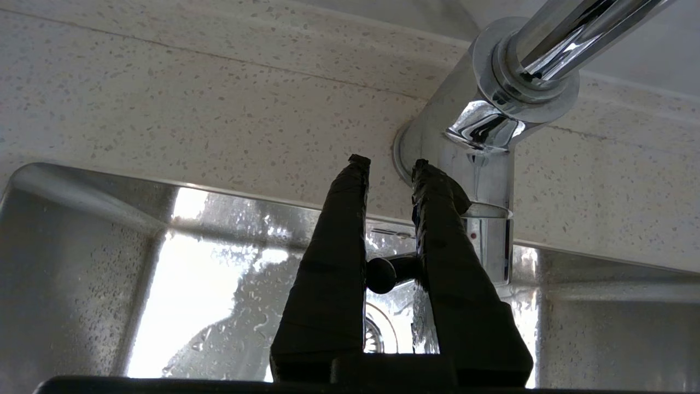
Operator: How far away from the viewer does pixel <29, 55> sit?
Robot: 21.8 centimetres.
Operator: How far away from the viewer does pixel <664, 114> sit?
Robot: 23.2 centimetres.
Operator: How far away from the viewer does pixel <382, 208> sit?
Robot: 23.0 centimetres.
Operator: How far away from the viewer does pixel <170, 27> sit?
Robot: 21.9 centimetres.
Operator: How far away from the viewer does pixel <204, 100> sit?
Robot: 22.6 centimetres.
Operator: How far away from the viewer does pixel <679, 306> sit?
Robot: 30.4 centimetres.
